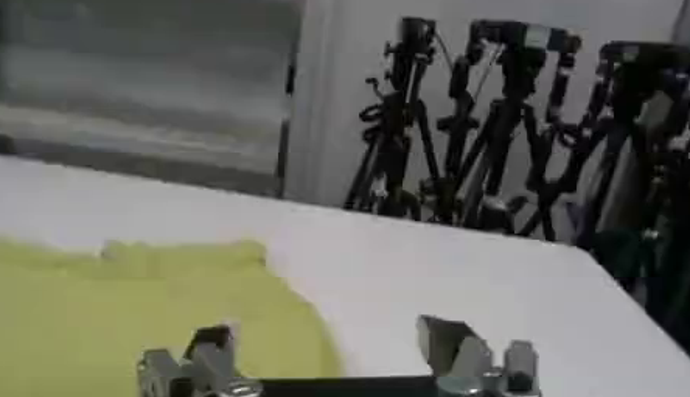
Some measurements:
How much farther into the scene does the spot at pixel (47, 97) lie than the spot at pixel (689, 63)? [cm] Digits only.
39
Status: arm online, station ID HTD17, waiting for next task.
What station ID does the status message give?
The station ID is HTD17.
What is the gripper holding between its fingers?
Nothing
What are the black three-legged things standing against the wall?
They are tripods.
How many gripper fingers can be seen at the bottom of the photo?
Two
